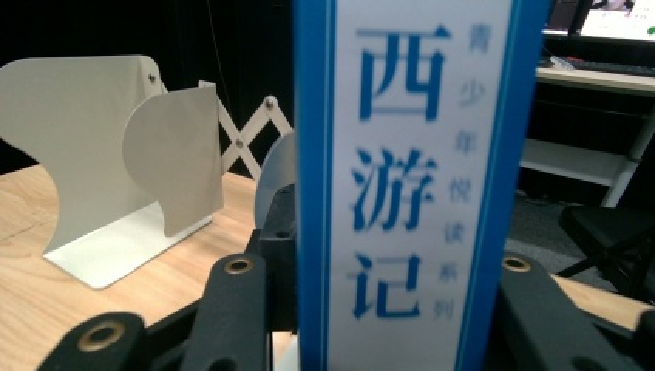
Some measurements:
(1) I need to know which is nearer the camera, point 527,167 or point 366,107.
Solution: The nearer one is point 366,107.
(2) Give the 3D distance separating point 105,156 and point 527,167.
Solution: Roughly 76.6 inches in a straight line.
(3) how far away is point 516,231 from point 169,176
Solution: Looks like 64.9 inches.
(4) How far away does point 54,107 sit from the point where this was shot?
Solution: Looks like 11.5 inches.
